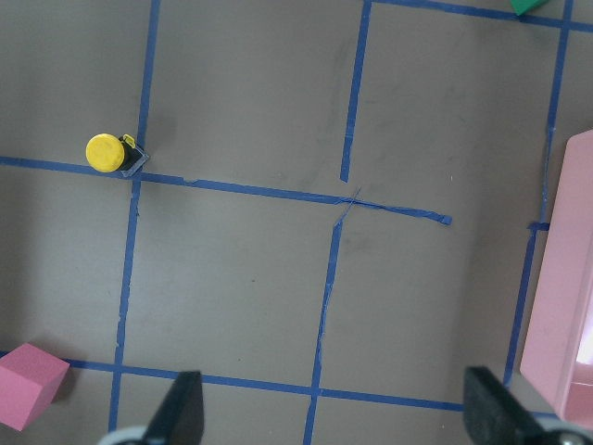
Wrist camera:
what depth is pixel (98, 431) at
Report lengths in centimeters. A rough figure will do.

53

How far back from the lens is pixel (275, 77) (centimeters)? A rough figure will do.

50

For the log: distance between pixel (96, 78) and pixel (275, 77) (centimeters)? A rough figure will do.

21

Can you tell how far pixel (488, 26) is from the camera (centimeters)? A rough figure will do.

49

